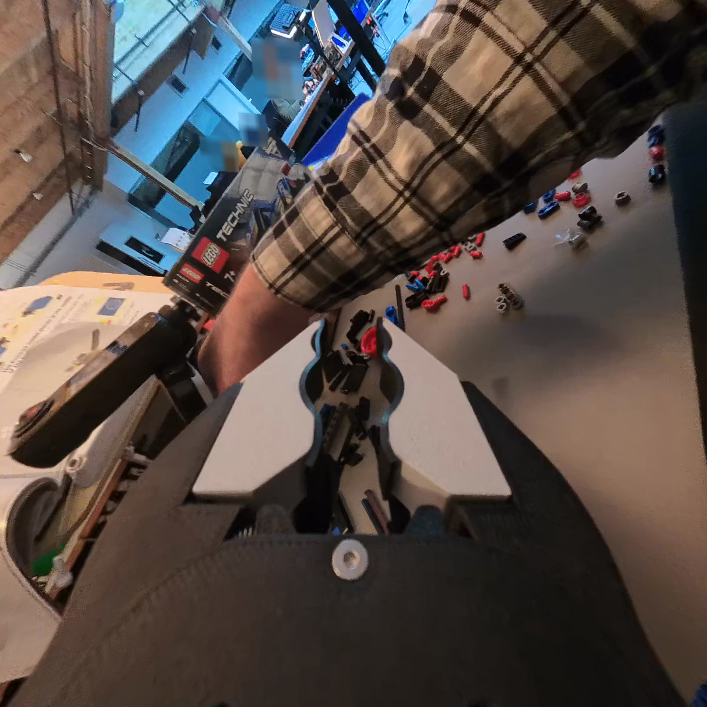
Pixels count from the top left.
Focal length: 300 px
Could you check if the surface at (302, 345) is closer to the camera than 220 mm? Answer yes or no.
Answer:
yes
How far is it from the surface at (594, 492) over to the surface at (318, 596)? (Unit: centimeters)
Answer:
Estimated: 16.6 cm.
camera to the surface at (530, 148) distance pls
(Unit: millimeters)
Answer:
Around 140 mm.
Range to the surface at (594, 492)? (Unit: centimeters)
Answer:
14.8 cm.
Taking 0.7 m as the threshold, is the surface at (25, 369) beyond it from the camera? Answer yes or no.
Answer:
no
